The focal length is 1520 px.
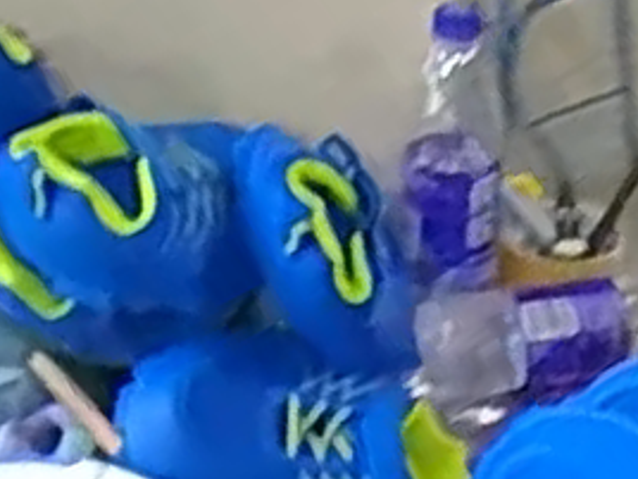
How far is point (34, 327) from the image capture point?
91.4 centimetres

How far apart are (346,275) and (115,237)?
0.130 m

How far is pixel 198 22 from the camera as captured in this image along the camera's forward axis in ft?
3.475

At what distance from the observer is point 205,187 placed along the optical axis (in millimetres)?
899

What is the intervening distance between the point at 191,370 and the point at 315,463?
0.276 ft

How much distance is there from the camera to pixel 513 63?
2.686 m

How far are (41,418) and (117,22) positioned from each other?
11.73 inches

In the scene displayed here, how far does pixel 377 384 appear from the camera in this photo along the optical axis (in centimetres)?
88.7

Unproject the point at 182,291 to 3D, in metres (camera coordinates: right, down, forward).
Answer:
(-0.076, 0.029, 0.871)

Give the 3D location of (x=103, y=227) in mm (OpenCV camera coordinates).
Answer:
(-118, -7, 854)

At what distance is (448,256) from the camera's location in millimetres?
1009

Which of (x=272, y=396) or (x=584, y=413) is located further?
(x=272, y=396)

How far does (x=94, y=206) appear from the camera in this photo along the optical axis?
33.52 inches

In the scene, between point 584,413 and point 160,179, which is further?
point 160,179

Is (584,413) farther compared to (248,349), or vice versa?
(248,349)

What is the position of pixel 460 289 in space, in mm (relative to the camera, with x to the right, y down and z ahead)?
(95, 34, 1022)

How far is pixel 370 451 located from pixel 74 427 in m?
0.170

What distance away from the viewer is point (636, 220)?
7.161 ft

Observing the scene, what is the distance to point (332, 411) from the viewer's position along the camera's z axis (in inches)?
34.00

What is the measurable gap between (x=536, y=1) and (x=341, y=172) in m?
1.774

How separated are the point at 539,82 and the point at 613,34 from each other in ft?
0.537
